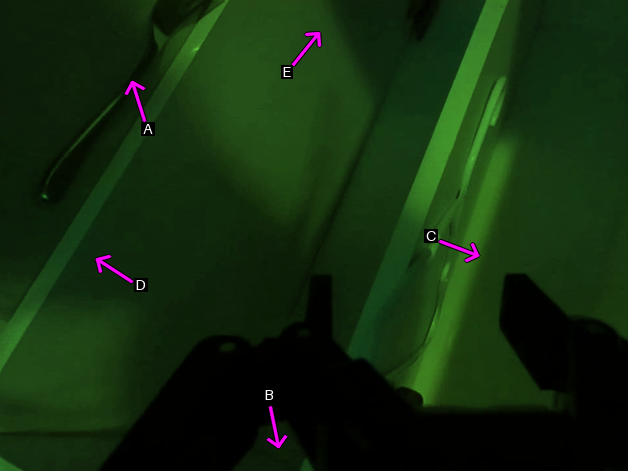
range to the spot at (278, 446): 57.7 cm
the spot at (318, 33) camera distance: 49.4 cm
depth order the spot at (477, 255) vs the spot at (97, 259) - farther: the spot at (477, 255)
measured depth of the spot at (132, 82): 30.0 cm
